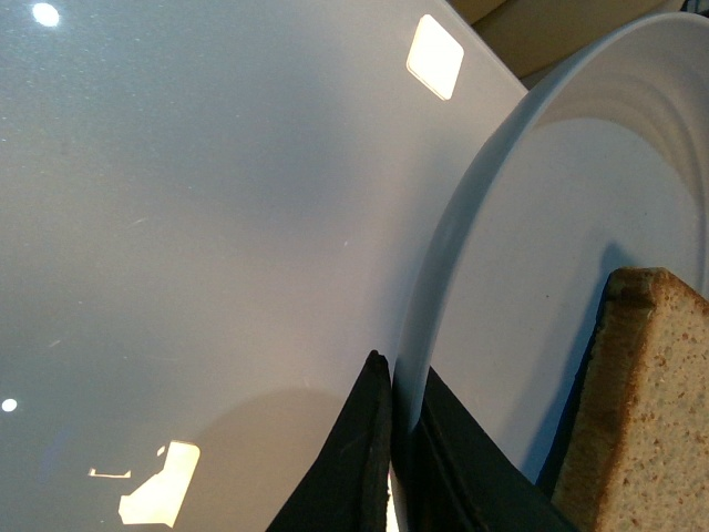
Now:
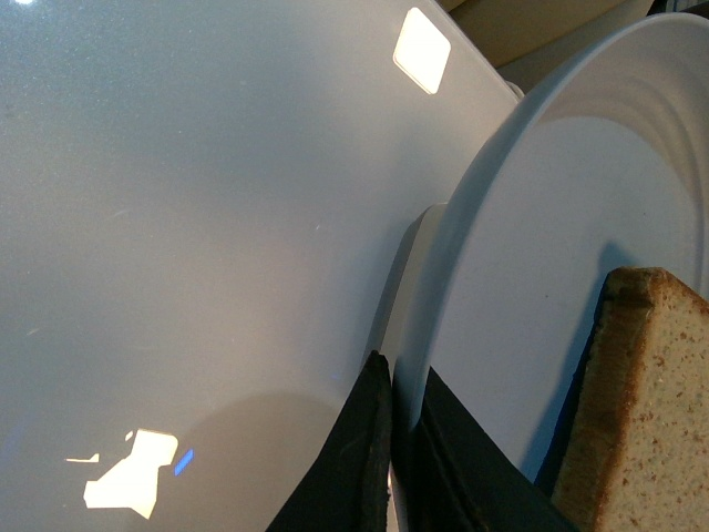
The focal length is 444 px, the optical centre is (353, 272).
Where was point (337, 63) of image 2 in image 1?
[353, 73]
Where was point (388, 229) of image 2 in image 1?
[406, 237]
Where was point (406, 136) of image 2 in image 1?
[421, 143]
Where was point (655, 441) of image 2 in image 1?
moved
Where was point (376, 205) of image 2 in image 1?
[394, 213]
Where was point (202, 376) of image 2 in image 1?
[229, 389]
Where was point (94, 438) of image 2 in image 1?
[127, 453]
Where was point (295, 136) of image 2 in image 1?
[314, 147]
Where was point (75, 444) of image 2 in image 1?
[109, 460]
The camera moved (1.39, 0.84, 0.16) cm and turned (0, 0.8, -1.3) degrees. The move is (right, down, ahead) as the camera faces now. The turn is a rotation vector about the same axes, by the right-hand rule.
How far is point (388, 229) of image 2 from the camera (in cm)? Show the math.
Same point in image 1: (406, 237)
Lens distortion: small
Corrected for the turn = (406, 237) rotated by (0, -0.8, 1.3) degrees = (401, 238)
Shift in x = 401 − 388 = 13 px
Pixels from centre = 401 − 353 = 48 px
Depth = (focal length × move right − pixels from centre × move ahead) ÷ shift = (444 × 1.39 − 48 × 0.16) ÷ 13 = (617.16 − 7.68) ÷ 13 = 609.48 ÷ 13 = 46.9 cm
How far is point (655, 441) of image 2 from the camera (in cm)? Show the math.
Same point in image 1: it moved, so can't triangulate
Depth ≈ 13.8 cm
